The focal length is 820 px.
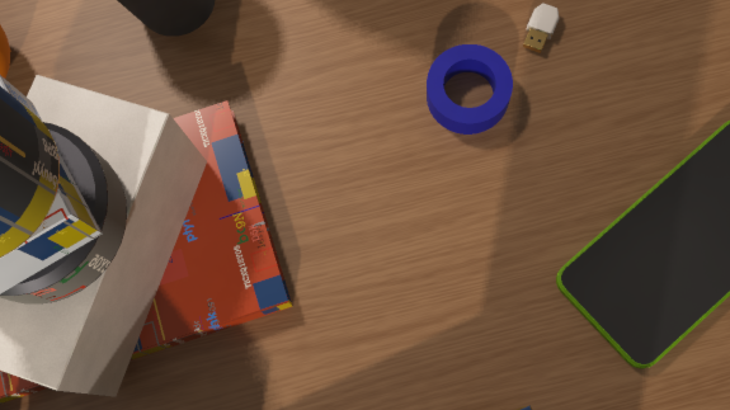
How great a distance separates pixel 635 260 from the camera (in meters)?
0.481

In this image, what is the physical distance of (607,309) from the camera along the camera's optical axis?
0.475 metres

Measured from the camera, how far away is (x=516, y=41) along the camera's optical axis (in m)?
0.532

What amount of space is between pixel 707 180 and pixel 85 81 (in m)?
0.397

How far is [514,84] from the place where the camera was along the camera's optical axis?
0.524 metres

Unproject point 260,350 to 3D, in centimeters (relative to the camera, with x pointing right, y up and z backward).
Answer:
(-6.2, -8.7, -48.9)

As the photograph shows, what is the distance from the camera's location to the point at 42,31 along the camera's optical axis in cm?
55.5

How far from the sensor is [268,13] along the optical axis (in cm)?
54.8

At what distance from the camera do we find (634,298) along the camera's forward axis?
47.6cm

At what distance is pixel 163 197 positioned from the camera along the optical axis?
1.483 ft

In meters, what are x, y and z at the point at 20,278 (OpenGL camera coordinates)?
(-0.154, -0.033, -0.368)

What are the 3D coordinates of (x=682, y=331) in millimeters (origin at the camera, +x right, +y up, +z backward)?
(181, -72, -469)

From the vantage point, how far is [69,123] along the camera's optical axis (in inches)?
16.88
